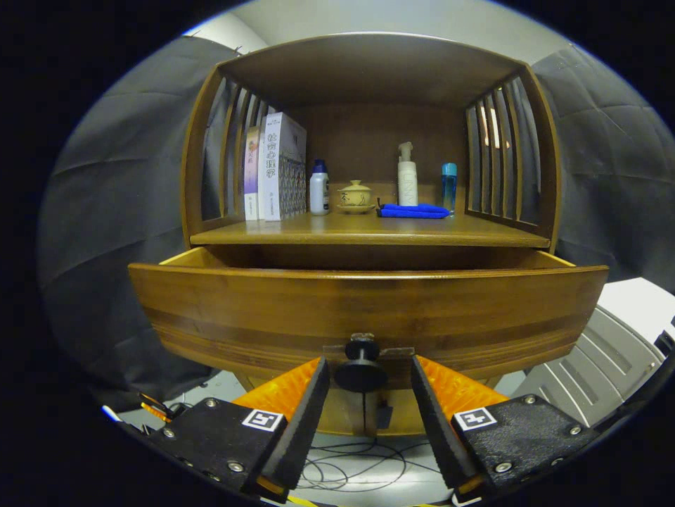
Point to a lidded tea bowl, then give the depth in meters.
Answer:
(354, 195), 0.459 meters

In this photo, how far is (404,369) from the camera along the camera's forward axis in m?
0.15

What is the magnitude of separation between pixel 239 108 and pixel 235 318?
0.46 metres

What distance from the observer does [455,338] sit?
135 millimetres

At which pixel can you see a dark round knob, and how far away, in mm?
[360, 371], 115 mm

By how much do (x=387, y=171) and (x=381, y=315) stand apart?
51.1cm

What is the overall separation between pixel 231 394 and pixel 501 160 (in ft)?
3.64

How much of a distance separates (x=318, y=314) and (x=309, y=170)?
0.52 meters

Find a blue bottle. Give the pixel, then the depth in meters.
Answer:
(449, 184), 0.450 meters

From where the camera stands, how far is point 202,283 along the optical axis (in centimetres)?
15.1

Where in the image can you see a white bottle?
[319, 189]

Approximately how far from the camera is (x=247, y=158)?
16.45 inches

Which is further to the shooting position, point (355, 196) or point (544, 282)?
point (355, 196)

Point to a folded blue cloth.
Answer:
[413, 210]

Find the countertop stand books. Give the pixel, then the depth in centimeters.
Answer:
(278,169), 38.5 centimeters

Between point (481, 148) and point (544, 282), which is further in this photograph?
point (481, 148)

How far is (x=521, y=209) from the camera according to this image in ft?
0.97

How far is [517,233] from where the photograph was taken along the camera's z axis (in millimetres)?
264

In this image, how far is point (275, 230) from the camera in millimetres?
318

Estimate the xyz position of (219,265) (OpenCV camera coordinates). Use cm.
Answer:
(-19.4, 2.0, 33.9)

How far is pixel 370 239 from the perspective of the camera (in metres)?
0.26

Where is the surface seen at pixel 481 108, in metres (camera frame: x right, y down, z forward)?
(0.317, -0.403, 0.354)

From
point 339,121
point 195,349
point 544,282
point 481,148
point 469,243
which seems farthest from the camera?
point 339,121
